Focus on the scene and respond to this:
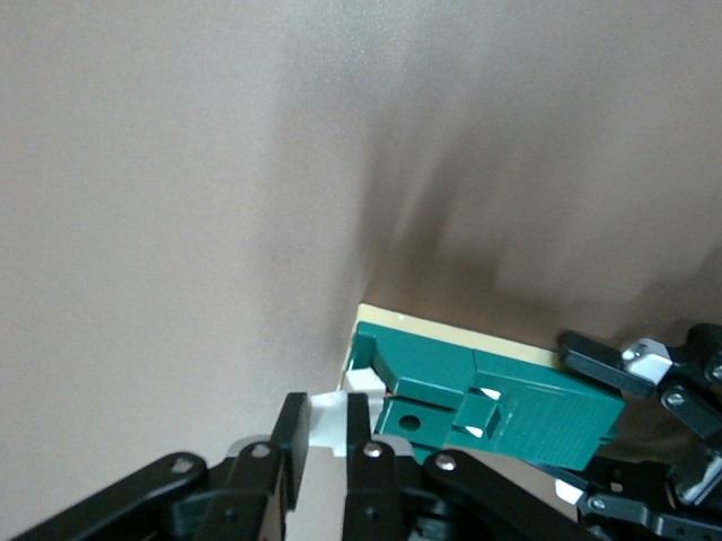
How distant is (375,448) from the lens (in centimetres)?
10.8

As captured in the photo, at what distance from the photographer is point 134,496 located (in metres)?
0.103

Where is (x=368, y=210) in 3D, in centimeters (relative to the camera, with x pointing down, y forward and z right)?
(-2.6, 18.6, 0.2)

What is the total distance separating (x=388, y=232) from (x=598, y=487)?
0.150 m

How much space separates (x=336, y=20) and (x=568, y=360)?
0.165 m

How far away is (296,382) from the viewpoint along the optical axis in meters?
0.222

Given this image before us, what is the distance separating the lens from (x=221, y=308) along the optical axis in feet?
0.684

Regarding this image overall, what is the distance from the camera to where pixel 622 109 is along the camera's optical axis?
0.165 metres

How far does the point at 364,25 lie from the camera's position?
0.160 meters

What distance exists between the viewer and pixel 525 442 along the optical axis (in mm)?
190

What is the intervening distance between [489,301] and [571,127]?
79 mm

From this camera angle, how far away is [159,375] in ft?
0.743

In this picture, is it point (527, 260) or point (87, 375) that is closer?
point (527, 260)

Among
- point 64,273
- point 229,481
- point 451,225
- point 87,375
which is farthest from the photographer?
point 87,375

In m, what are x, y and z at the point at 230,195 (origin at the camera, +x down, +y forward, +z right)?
(-0.033, 0.187, -0.057)

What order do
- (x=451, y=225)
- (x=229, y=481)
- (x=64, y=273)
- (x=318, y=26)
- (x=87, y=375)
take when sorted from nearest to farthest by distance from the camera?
(x=229, y=481), (x=318, y=26), (x=451, y=225), (x=64, y=273), (x=87, y=375)

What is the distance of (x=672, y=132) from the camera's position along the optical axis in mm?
166

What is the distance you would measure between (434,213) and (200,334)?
12.8cm

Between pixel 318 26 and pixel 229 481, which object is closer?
pixel 229 481

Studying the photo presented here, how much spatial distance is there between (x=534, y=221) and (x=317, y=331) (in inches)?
4.32

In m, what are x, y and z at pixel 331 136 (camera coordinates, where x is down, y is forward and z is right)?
(-0.055, 0.176, -0.013)

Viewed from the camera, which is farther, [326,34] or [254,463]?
[326,34]

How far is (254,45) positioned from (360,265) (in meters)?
0.097
